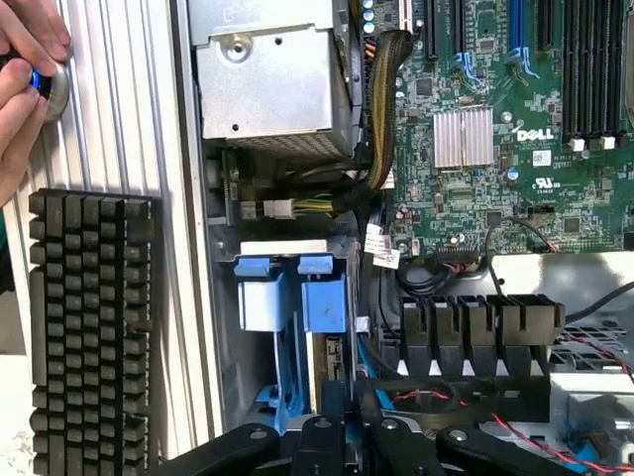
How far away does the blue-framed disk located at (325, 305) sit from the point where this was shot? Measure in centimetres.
Approx. 19.4 cm.
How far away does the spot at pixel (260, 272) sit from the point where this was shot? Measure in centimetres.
Approx. 19.2 cm.
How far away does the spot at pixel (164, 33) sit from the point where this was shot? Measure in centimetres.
Approx. 34.9 cm.
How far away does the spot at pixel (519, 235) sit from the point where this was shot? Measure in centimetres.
Approx. 30.3 cm.
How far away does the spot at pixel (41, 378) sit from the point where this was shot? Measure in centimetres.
Approx. 37.3 cm.
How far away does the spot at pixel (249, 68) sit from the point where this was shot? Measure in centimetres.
Approx. 17.7 cm.
